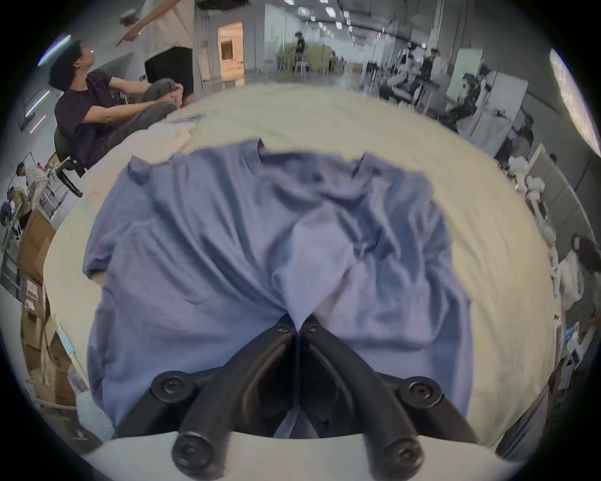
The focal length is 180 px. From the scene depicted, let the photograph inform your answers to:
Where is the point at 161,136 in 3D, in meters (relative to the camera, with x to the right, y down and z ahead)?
(-0.282, -0.212, 0.245)

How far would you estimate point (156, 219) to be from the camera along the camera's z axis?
15.0cm

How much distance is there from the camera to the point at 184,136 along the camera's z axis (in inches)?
9.99

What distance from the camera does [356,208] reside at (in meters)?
0.181

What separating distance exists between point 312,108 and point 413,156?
283mm

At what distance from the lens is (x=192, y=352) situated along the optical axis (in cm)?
10.0

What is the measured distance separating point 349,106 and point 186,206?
1.849ft

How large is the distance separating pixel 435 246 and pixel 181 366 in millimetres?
267

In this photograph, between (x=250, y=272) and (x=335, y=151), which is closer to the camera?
(x=250, y=272)

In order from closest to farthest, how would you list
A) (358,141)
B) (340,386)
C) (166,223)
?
(340,386) → (166,223) → (358,141)

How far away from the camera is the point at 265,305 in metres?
0.127

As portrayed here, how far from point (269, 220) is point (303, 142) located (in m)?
0.182

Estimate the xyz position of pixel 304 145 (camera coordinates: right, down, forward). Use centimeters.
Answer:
(0.6, -15.5, 26.1)

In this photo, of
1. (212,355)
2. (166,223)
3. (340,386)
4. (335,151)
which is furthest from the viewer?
(335,151)

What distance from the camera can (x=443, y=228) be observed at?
17.1 centimetres

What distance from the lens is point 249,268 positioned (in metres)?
0.136

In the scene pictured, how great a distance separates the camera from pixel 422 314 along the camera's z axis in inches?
4.97

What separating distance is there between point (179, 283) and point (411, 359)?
207 mm

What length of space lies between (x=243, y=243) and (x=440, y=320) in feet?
0.641

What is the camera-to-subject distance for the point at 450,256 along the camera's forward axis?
0.515ft

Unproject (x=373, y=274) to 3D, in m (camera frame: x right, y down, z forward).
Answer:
(0.063, 0.029, 0.144)

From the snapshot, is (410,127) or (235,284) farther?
(410,127)

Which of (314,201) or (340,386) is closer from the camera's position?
(340,386)
